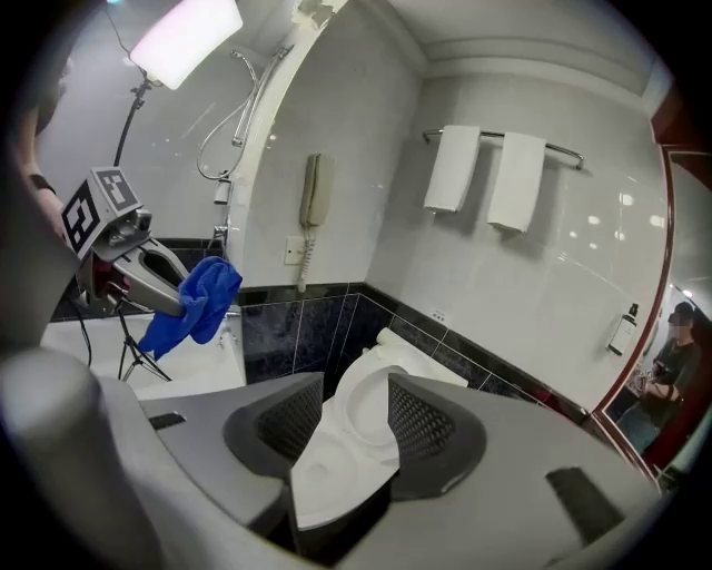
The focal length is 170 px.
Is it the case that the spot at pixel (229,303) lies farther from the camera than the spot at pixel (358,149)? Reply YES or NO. NO
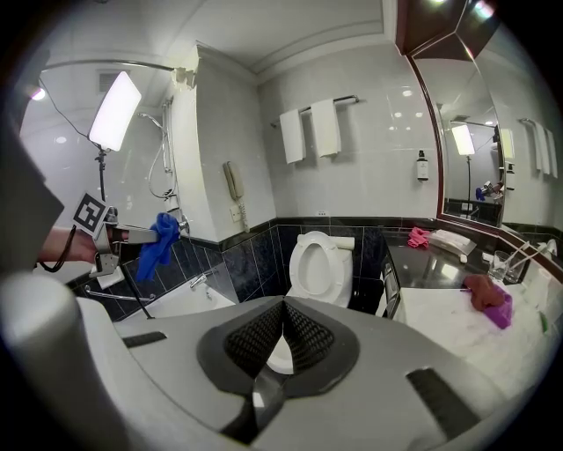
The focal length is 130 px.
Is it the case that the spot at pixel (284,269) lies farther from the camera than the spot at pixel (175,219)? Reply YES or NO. YES
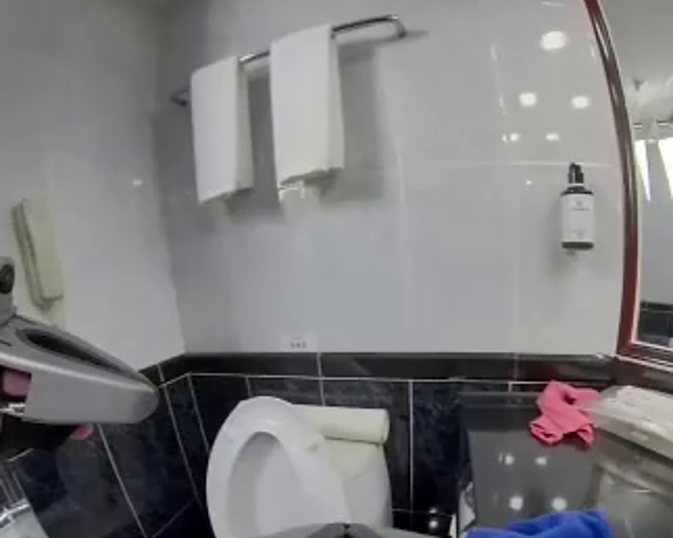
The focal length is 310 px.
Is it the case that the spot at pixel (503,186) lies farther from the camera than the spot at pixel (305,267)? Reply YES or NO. NO
